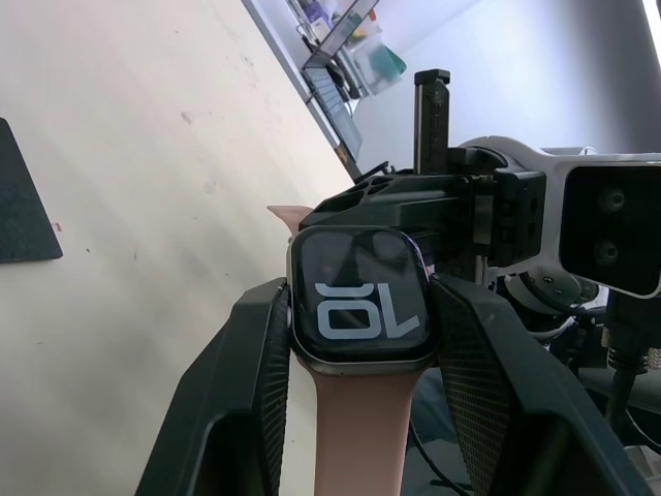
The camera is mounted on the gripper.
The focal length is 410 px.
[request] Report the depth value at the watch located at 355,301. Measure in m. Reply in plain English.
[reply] 0.094 metres.
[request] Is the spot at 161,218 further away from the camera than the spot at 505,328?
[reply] Yes
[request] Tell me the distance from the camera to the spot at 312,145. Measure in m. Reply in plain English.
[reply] That's 0.500 metres.
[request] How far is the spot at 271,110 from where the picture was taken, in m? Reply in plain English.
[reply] Looks like 0.427 metres.
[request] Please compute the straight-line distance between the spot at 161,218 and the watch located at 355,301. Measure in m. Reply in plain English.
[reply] Around 0.151 metres.
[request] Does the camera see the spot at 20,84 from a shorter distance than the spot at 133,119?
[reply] Yes
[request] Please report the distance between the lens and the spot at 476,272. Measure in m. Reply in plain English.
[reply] Its depth is about 0.158 metres.
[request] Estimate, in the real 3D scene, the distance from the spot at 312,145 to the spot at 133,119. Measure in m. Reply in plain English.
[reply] They're about 0.292 metres apart.
